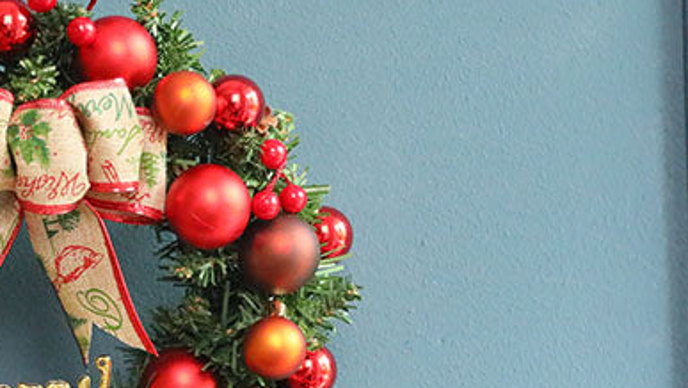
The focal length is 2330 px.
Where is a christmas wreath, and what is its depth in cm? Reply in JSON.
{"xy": [57, 180], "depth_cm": 106.9}
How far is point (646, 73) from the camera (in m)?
1.167
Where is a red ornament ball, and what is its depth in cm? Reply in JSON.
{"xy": [208, 207], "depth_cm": 107.3}
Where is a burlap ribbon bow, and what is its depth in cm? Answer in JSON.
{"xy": [11, 189], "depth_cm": 109.4}
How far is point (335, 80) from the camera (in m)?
1.168
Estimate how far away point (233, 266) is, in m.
1.102
